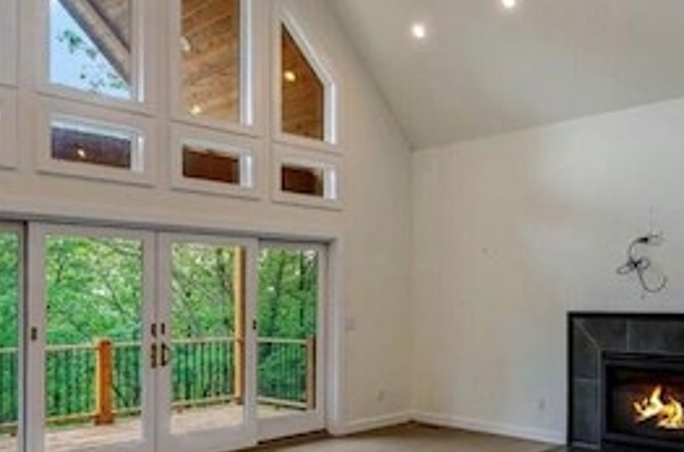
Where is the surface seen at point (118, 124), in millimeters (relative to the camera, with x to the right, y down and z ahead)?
(-1623, -736, 5647)

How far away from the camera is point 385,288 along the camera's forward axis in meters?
7.36

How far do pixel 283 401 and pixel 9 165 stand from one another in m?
3.05

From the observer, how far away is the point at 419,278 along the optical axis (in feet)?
24.9

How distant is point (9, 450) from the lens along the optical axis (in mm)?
5133

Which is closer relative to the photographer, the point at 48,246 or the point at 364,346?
the point at 48,246

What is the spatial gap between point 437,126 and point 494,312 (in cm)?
210

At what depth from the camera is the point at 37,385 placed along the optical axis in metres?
5.18

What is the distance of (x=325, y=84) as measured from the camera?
279 inches

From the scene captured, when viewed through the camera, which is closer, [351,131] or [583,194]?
[583,194]

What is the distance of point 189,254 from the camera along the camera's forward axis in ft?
19.9

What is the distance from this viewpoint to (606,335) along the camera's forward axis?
5.61 m

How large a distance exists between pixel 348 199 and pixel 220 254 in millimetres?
1493

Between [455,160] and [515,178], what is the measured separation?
0.85 m

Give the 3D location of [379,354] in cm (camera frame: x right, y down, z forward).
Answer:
(46, 140, 721)

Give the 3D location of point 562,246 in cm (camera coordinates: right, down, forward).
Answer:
(214, 20, 618)

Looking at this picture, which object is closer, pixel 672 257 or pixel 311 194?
pixel 672 257

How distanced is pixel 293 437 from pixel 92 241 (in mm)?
2566

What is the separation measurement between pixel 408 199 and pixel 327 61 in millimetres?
1729

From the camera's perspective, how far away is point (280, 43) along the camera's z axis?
6762mm

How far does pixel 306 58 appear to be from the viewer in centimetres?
700
